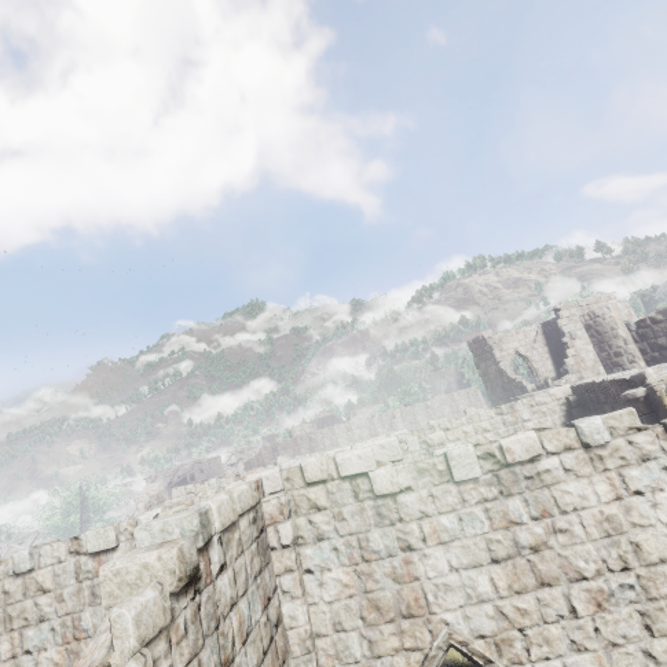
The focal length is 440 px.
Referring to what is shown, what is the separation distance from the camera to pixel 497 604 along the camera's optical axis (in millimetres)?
6683

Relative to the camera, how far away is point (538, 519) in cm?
688

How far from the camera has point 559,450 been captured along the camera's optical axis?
7054mm

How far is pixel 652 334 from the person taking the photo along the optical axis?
55.4ft

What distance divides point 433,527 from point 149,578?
4.39m

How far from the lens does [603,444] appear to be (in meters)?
7.02

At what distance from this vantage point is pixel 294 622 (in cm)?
665

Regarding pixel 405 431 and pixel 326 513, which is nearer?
pixel 326 513

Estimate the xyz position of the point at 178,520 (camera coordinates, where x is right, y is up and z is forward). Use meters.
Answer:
(-1.72, -2.05, 4.79)

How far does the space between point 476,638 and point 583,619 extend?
4.89 ft

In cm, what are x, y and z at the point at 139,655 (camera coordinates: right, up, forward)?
(-153, -252, 345)

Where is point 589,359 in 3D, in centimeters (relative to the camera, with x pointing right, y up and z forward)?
(1337, -141, 2433)

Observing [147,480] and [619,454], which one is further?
[147,480]

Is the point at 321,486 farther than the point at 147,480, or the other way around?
the point at 147,480

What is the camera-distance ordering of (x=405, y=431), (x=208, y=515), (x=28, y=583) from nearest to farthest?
(x=208, y=515) → (x=28, y=583) → (x=405, y=431)

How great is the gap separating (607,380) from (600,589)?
8.41m

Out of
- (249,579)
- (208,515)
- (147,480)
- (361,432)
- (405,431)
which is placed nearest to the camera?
(208,515)

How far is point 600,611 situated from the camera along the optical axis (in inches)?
258

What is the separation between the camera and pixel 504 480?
23.1 ft

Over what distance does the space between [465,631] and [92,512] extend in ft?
236

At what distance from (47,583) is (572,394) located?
15.9 m

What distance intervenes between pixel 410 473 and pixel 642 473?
3.33m

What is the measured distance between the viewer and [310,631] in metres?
6.65
